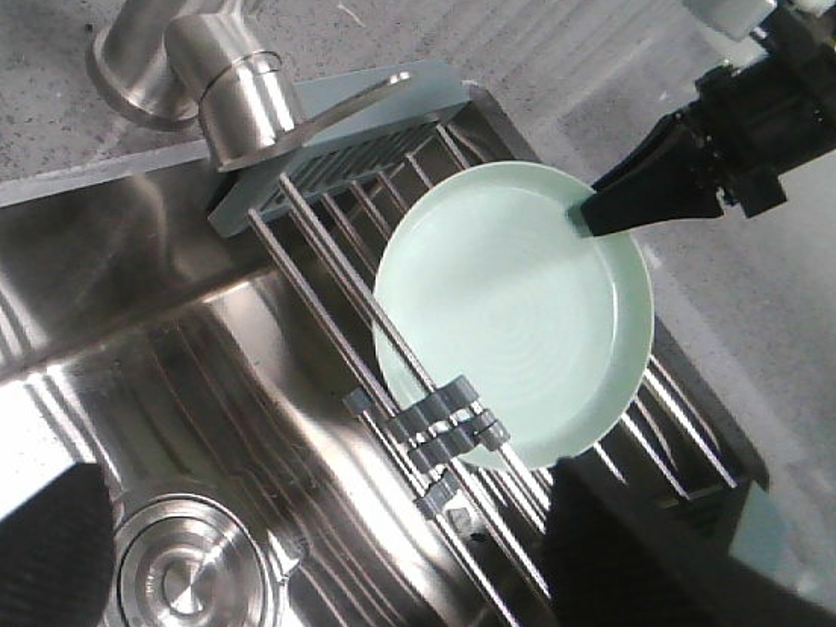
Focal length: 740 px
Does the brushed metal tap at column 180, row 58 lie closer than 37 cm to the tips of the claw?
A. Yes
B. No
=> A
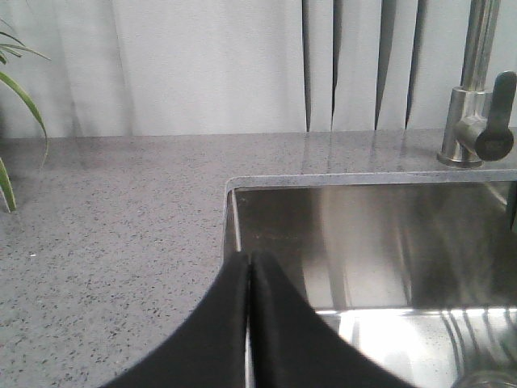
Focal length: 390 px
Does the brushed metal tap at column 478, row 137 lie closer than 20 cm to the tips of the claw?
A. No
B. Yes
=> A
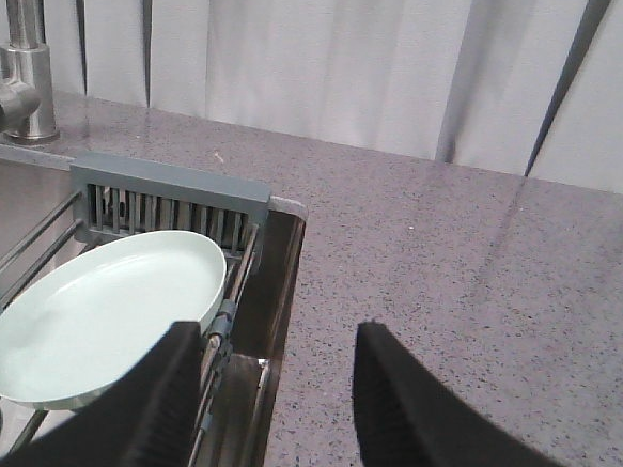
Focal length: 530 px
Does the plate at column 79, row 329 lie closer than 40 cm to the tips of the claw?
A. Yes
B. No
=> A
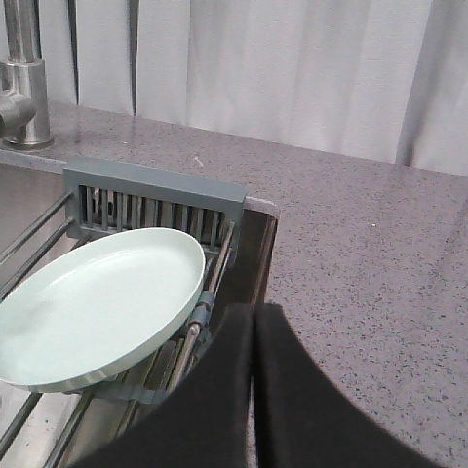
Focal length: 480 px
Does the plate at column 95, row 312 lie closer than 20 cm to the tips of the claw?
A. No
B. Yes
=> A
